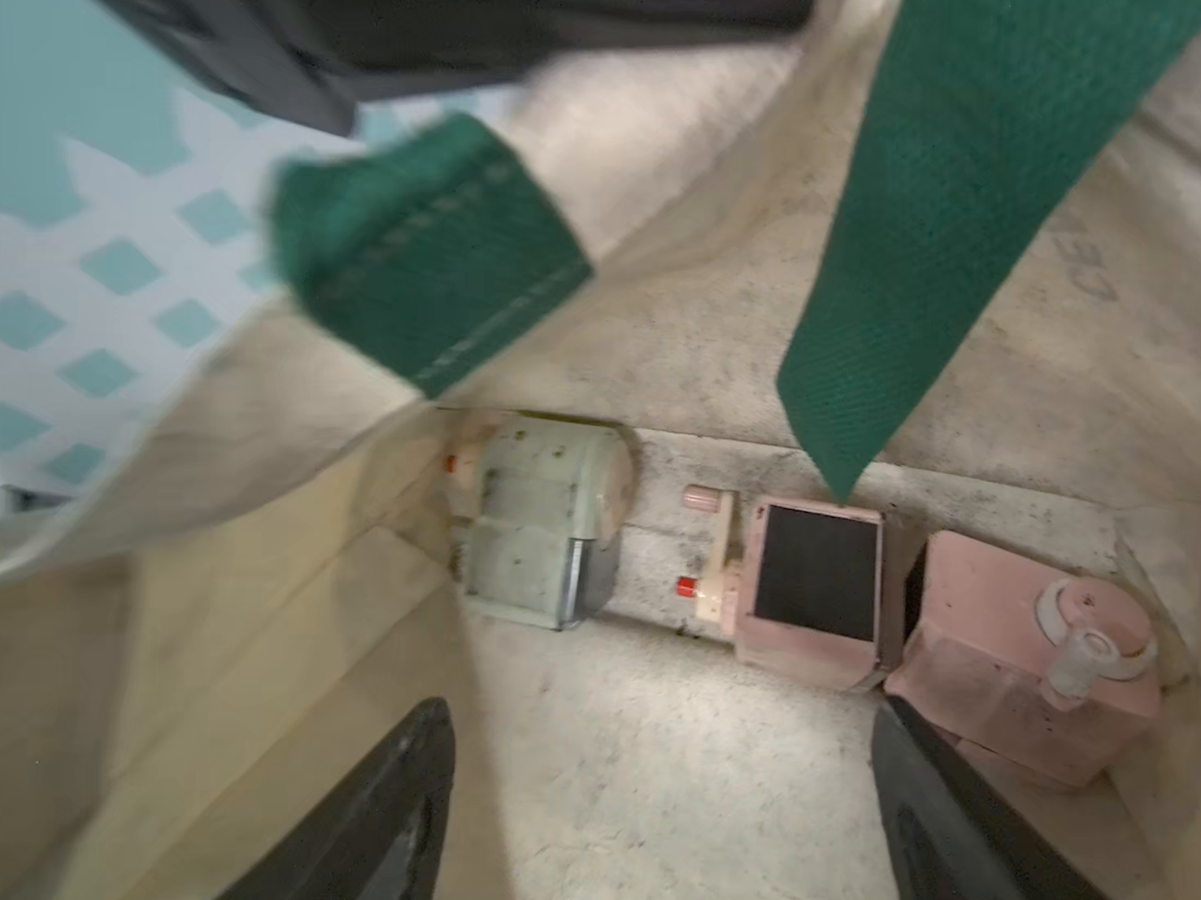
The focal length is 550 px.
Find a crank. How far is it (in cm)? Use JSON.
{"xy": [1029, 658], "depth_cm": 19.1}
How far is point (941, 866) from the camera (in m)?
0.073
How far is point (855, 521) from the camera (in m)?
0.207
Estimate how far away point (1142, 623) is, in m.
0.190
